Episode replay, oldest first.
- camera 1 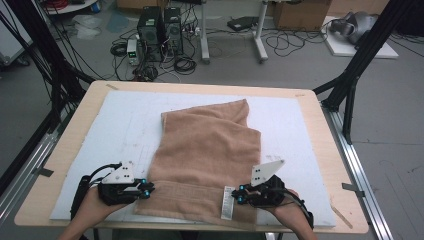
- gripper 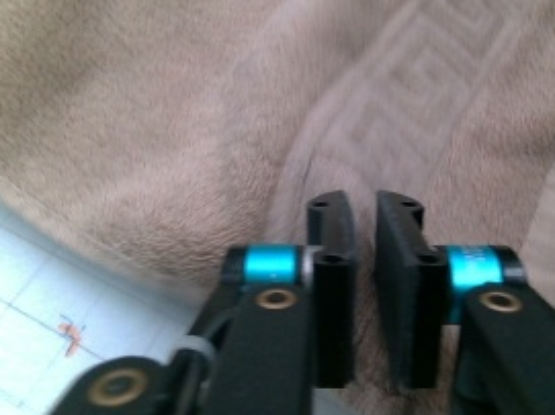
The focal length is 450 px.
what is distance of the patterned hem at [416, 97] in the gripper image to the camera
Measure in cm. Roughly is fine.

17

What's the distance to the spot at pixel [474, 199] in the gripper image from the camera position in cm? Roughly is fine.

15

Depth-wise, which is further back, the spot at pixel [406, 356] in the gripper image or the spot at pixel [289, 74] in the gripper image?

spot at pixel [289, 74] in the gripper image

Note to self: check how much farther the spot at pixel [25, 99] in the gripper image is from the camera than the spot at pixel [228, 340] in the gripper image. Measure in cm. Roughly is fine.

10

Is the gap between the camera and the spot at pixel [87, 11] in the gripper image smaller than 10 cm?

nope

